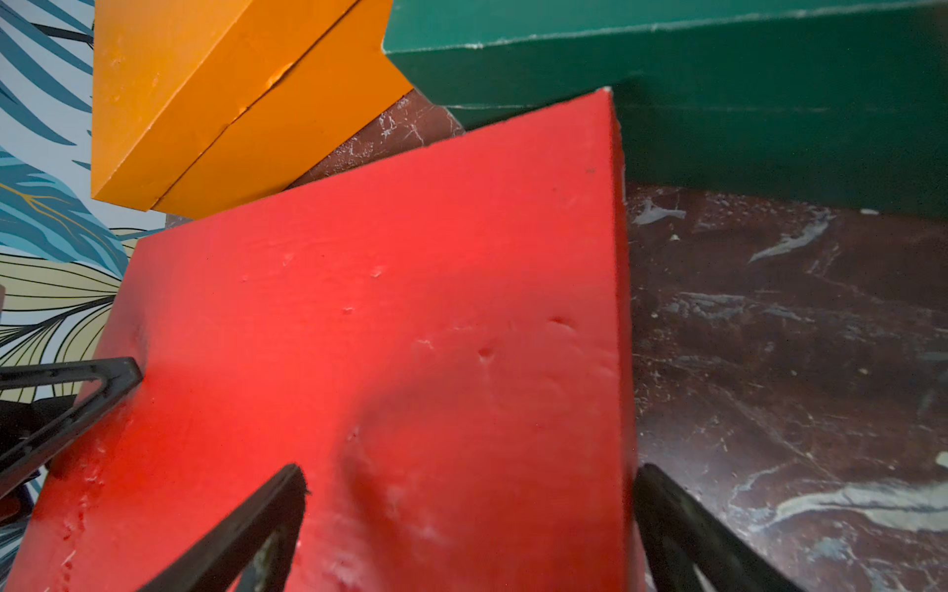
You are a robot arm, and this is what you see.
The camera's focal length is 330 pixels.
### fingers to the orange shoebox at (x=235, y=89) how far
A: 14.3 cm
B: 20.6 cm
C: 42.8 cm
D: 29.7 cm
D

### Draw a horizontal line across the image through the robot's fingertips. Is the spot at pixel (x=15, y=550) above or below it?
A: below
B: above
A

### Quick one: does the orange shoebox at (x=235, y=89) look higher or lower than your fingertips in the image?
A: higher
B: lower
A

